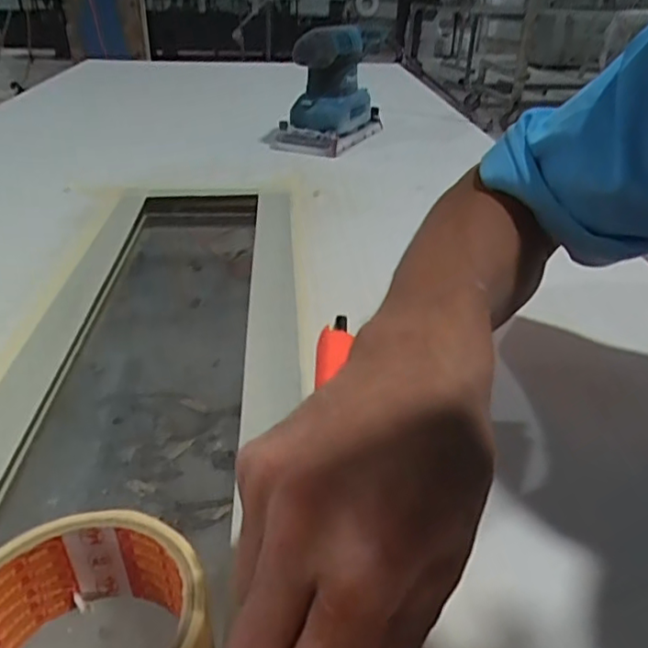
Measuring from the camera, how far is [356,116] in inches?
36.58

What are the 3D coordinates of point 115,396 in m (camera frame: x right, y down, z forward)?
(-0.569, 0.196, 1.623)

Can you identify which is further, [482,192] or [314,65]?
[314,65]

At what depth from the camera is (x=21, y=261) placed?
2.721 feet

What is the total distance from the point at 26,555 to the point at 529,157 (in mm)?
307

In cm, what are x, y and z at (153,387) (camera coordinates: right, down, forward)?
(-48.8, 18.3, 170.4)

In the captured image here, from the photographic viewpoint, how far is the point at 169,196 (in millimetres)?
672

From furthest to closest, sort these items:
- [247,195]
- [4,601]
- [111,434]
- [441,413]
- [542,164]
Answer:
[111,434] → [247,195] → [542,164] → [4,601] → [441,413]

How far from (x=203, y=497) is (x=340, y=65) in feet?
3.428

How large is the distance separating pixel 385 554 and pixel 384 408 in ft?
0.165

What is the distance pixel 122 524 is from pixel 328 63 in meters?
0.769

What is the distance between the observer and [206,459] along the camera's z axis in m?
1.504

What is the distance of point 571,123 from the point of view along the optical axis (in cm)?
30.7

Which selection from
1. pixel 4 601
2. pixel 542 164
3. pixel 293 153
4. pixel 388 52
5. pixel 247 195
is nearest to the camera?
pixel 4 601

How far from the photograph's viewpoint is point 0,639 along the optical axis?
0.232 metres

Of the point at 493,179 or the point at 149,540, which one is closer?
the point at 149,540

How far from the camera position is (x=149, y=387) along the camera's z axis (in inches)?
66.90

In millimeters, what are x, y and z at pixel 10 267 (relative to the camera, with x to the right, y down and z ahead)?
(-458, -83, 870)

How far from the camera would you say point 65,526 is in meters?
0.237

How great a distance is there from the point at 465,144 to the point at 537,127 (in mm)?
715

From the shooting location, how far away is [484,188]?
33.7 cm

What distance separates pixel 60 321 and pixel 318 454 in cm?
31.7

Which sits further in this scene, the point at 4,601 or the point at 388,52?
the point at 388,52
